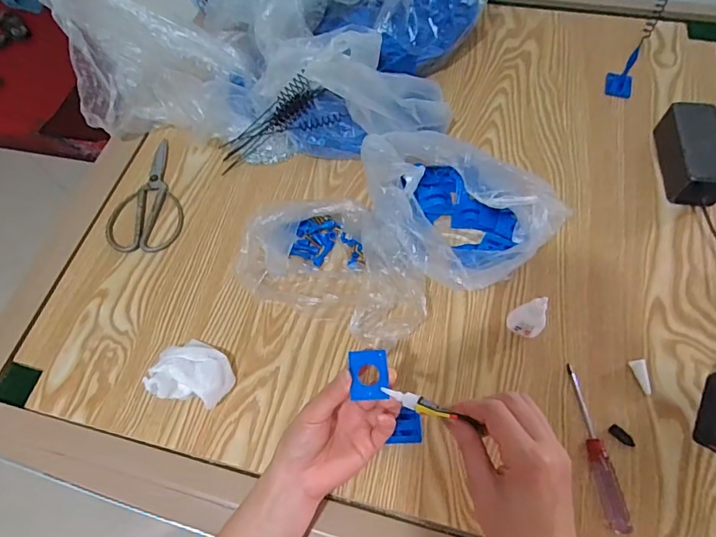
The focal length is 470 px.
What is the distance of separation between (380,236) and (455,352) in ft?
0.499

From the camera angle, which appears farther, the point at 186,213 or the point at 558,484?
the point at 186,213

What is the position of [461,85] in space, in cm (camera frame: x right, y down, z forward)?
(15.6, -27.9, 73.0)

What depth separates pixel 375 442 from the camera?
0.410 metres

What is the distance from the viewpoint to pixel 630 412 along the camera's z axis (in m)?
0.488

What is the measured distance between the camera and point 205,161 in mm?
658

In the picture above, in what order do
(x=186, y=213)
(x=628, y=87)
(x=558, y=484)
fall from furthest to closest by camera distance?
1. (x=628, y=87)
2. (x=186, y=213)
3. (x=558, y=484)

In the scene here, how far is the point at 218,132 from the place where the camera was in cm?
64.9

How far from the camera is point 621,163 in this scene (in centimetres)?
64.0

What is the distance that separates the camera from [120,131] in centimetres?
65.4

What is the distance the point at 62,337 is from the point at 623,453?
23.70 inches

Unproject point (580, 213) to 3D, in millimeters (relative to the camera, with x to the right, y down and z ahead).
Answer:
(276, -68, 606)

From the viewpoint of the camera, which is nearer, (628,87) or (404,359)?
(404,359)

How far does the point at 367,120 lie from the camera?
0.576 metres

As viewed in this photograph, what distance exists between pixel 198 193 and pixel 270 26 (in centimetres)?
23.9

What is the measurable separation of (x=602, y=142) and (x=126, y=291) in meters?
0.648

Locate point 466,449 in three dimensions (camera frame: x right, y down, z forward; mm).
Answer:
(75, 127, 337)

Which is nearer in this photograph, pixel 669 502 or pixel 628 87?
pixel 669 502

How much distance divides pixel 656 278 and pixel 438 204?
26.1 cm

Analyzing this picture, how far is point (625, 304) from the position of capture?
1.794 ft

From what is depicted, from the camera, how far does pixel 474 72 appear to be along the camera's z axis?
0.742 metres

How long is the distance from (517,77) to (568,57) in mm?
89

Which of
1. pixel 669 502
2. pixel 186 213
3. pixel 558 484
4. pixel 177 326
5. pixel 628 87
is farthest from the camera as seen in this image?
pixel 628 87
